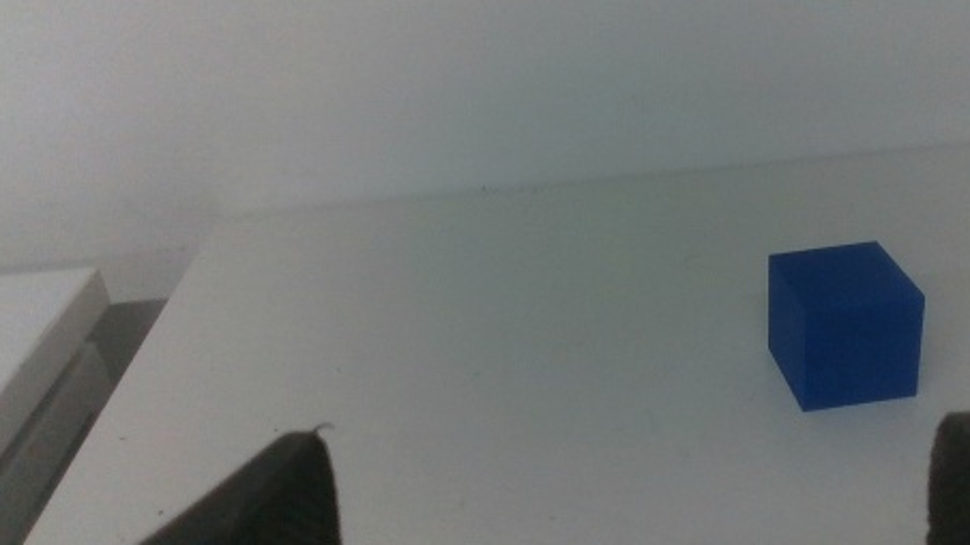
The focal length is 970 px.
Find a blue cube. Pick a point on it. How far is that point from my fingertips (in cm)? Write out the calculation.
Where the fingertips would meet: pixel (642, 482), depth: about 11.9 cm
Blue cube: pixel (846, 301), depth: about 38.9 cm
Ahead = object depth - fingertip depth = 38.9 - 11.9 = 27.0 cm
Right of the fingertips: about 9.0 cm
Down from the fingertips: about -0.8 cm
Distance = sqrt(ahead^2 + right^2 + down^2) = sqrt(27.0^2 + 9.0^2 + (-0.8)^2) = 28.5 cm
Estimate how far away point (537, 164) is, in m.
0.630
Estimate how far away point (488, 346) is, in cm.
47.3
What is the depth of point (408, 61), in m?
0.593
